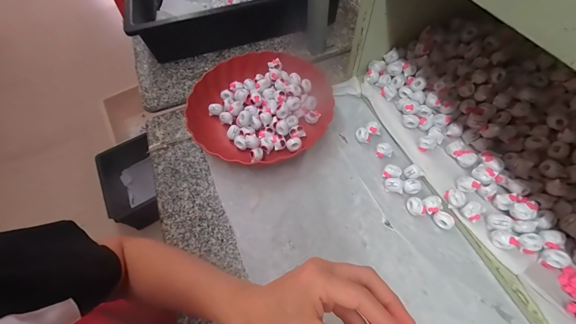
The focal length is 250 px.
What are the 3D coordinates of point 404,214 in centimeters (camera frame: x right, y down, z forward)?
(17.2, 7.7, 36.2)

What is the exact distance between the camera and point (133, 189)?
1286 mm

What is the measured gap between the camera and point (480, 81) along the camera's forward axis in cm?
38.2

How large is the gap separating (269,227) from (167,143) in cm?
25.0

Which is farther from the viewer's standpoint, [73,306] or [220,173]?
[220,173]

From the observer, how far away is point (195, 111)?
428mm

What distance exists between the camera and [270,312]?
191 mm

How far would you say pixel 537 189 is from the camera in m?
0.33

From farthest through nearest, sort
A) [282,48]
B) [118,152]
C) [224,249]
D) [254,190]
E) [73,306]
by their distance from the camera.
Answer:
[118,152] > [282,48] > [254,190] > [224,249] > [73,306]

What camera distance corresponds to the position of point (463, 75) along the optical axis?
1.314 ft

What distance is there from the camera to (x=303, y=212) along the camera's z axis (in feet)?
1.20

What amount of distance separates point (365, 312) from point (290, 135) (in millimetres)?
292

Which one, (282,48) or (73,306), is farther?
(282,48)

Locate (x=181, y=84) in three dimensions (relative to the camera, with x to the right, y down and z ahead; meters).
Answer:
(-0.222, -0.161, 0.511)

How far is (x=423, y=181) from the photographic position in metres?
0.38

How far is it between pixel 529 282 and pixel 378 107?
307 mm

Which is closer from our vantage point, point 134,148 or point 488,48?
point 488,48

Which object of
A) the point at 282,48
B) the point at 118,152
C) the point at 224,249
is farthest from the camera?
the point at 118,152

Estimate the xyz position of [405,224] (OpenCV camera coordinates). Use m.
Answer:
(0.169, 0.091, 0.354)

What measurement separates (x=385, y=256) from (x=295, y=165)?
185mm

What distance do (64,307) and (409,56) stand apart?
54.9 centimetres

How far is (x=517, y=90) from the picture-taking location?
36.8 centimetres

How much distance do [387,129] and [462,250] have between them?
209 mm
